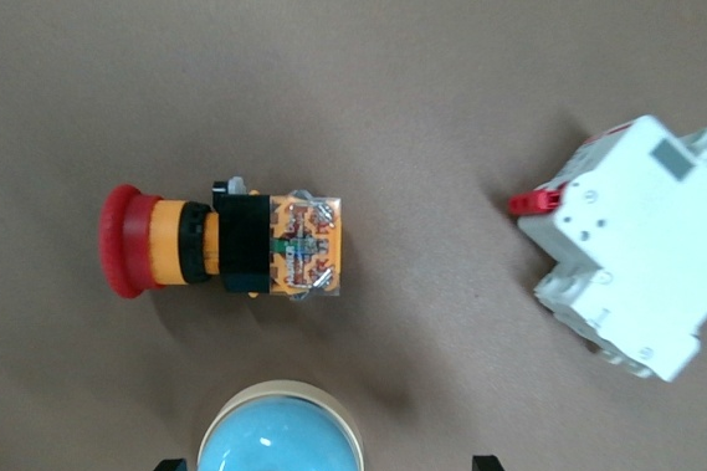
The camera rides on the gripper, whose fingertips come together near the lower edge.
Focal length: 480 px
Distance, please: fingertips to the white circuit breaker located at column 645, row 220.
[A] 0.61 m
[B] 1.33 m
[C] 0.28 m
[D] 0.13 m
[D]
